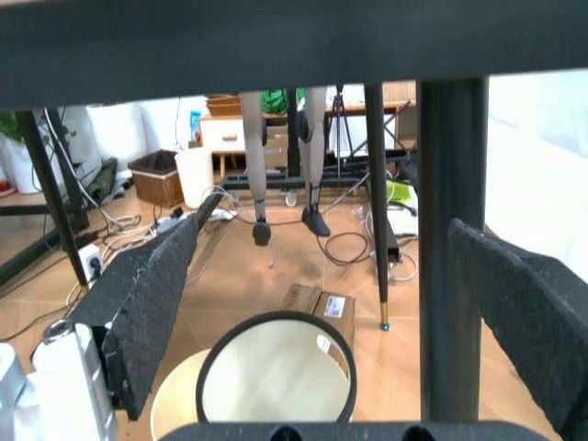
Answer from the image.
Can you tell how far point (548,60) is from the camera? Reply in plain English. In this image, the depth of point (548,60) is roughly 0.127 metres.
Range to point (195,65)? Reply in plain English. Point (195,65) sits 0.149 metres from the camera.
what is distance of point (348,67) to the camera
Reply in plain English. Measured from the camera, point (348,67) is 0.139 metres away.
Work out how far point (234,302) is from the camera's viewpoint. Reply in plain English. Point (234,302) lies at roughly 1.262 metres from the camera.
